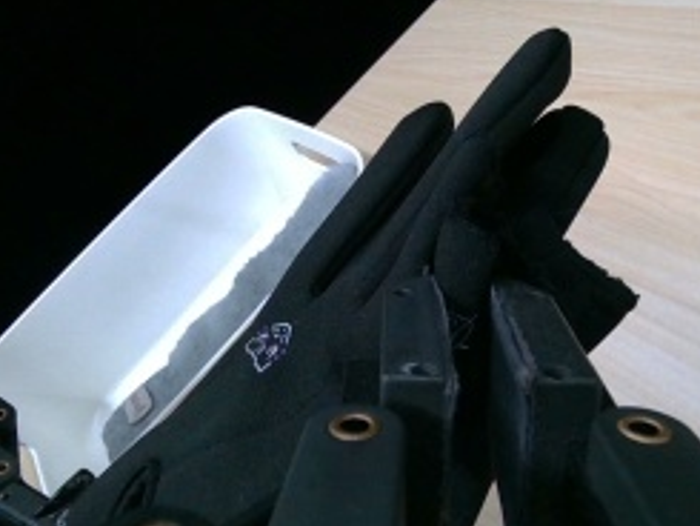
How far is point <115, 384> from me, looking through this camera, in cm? 49.4
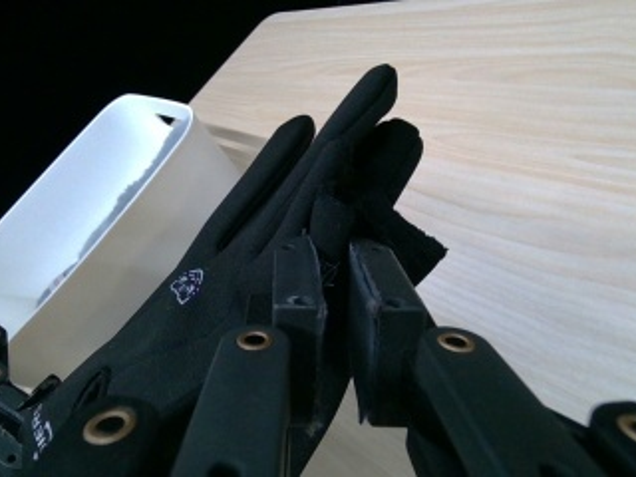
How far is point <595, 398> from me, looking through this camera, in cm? 21.1
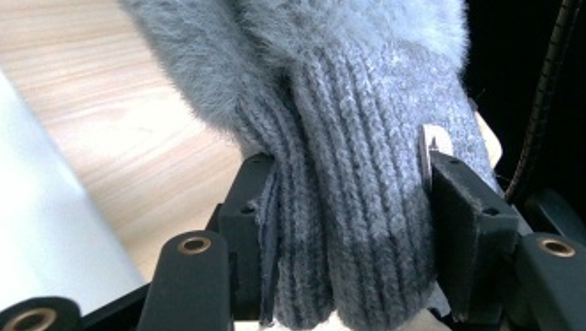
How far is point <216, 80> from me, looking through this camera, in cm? 9.9
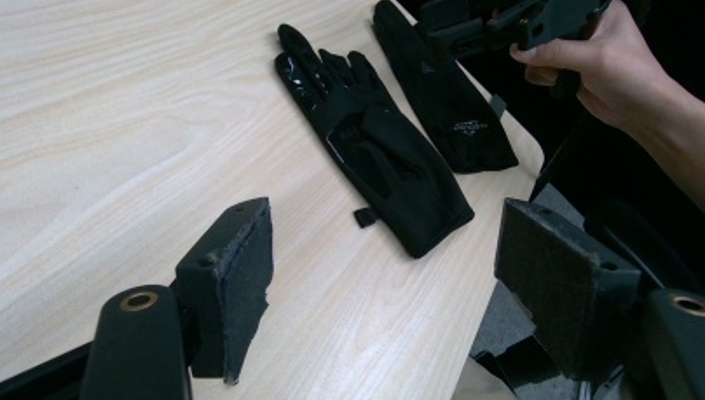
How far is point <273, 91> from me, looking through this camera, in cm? 28.9
